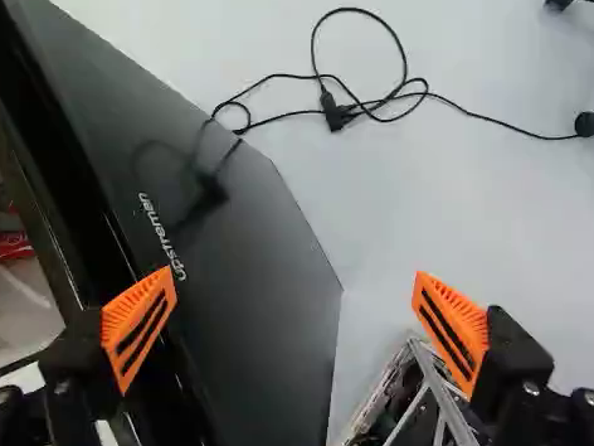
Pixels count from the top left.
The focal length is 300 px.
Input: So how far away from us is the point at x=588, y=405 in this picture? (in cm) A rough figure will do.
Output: The distance from the camera to the point at x=588, y=405 is 10cm.
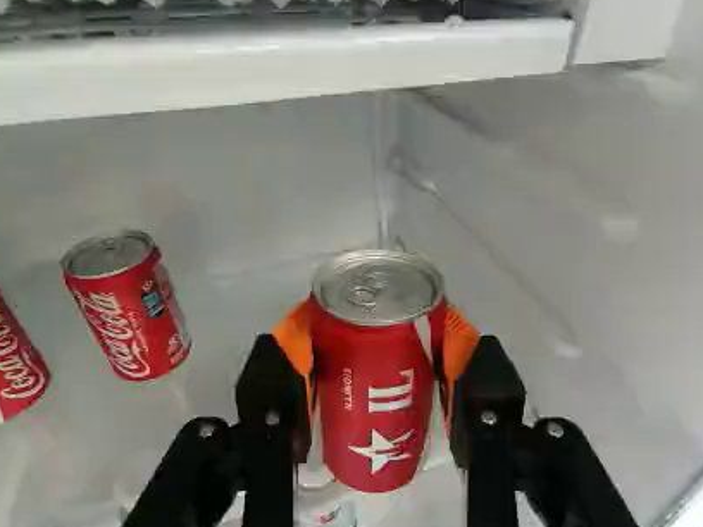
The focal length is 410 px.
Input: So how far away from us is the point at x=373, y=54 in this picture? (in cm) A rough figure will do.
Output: The distance from the camera to the point at x=373, y=54 is 12cm.
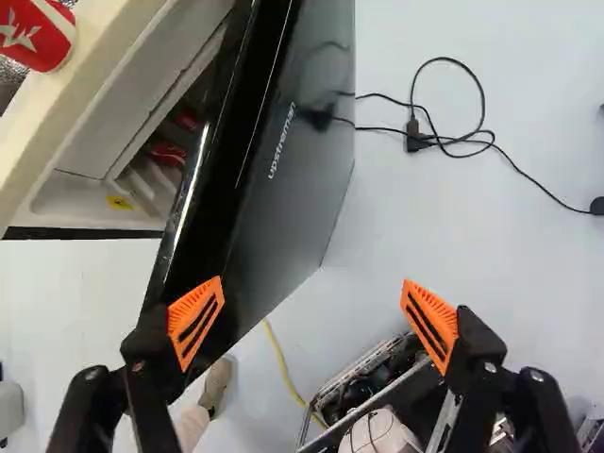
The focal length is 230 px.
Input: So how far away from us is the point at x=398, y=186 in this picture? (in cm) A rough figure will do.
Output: The distance from the camera to the point at x=398, y=186 is 89cm.
